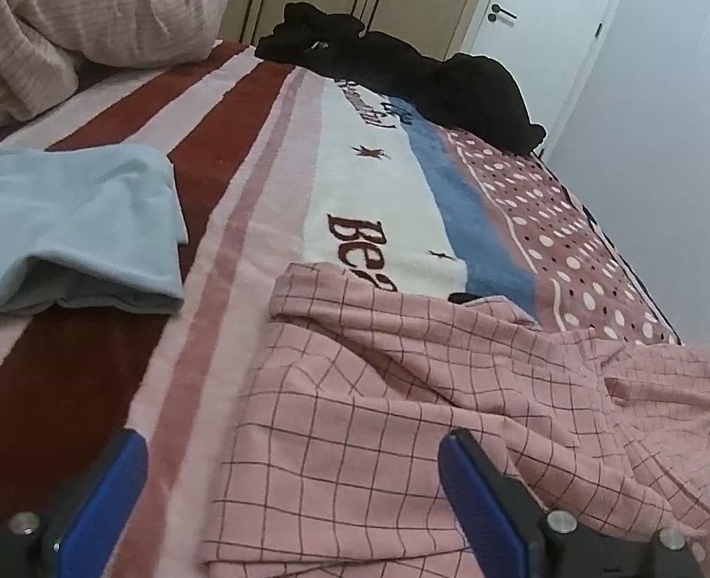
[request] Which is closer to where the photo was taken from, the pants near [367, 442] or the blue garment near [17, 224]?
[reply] pants
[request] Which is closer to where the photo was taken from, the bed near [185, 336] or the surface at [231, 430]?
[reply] surface at [231, 430]
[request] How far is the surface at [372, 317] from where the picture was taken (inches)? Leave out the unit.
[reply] 9.0
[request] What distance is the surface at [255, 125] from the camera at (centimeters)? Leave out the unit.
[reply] 50.0
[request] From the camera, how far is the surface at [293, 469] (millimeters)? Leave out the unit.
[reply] 165
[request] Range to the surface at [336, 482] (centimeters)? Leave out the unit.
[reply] 16.8
